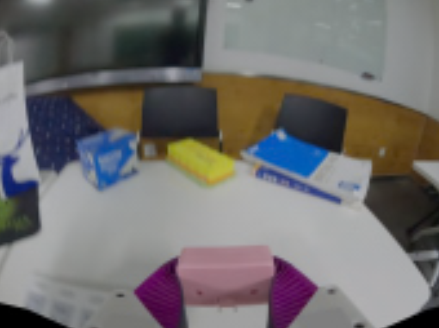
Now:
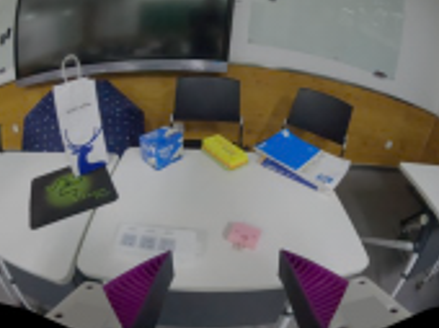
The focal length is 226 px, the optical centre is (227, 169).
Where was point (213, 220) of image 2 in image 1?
hidden
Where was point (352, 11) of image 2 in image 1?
[334, 9]
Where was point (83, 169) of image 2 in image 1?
[9, 189]
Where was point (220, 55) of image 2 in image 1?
[193, 61]
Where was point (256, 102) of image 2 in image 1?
[237, 115]
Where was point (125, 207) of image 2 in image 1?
[47, 246]
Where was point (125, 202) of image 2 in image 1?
[49, 237]
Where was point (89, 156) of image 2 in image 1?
[14, 170]
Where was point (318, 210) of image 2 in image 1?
[352, 232]
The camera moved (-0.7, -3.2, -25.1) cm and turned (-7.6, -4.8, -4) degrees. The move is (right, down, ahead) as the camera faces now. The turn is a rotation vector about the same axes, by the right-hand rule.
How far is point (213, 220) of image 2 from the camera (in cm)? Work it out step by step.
In image 1: hidden, so can't triangulate
Depth ≈ 54.4 cm
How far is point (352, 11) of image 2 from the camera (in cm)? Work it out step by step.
In image 1: (334, 9)
Lens distortion: too large to triangulate
Depth ≈ 124.2 cm
